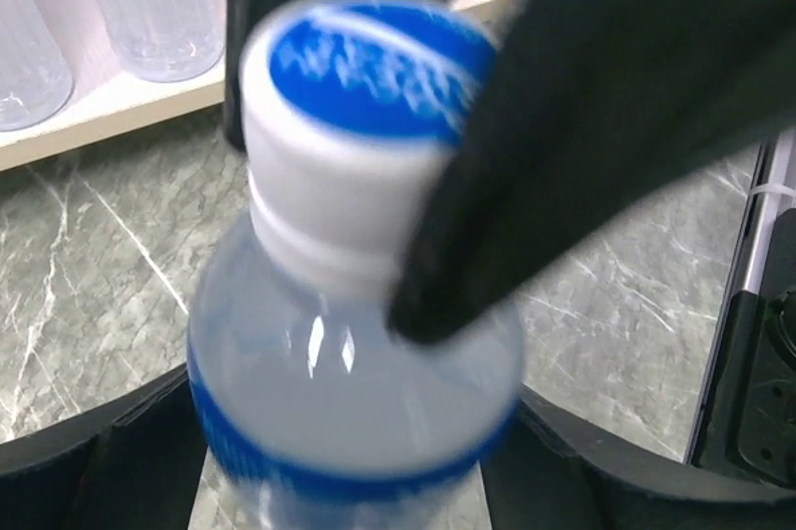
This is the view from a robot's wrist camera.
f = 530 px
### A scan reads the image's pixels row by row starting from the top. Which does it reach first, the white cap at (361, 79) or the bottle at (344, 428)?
the white cap

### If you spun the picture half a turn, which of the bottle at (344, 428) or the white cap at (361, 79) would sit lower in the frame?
the white cap

